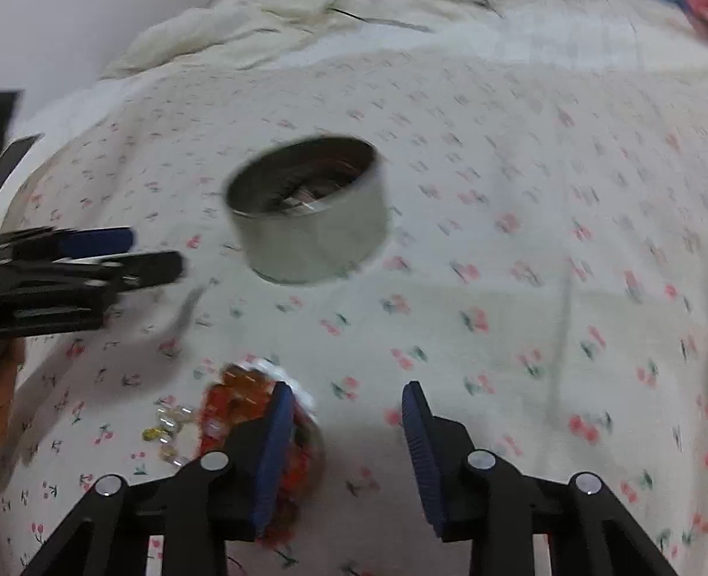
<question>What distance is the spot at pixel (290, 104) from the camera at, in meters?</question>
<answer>0.387 meters.</answer>
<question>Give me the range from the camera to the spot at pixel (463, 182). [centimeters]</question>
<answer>23.6 centimeters.</answer>
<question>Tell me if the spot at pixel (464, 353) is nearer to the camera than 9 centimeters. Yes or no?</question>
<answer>No.</answer>
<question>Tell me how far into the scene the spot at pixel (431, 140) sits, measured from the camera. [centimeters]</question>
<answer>28.2 centimeters.</answer>
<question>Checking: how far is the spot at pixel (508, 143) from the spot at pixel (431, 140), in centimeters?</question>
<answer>6.5 centimeters.</answer>
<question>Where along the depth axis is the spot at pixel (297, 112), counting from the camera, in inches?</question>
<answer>14.1 inches.</answer>
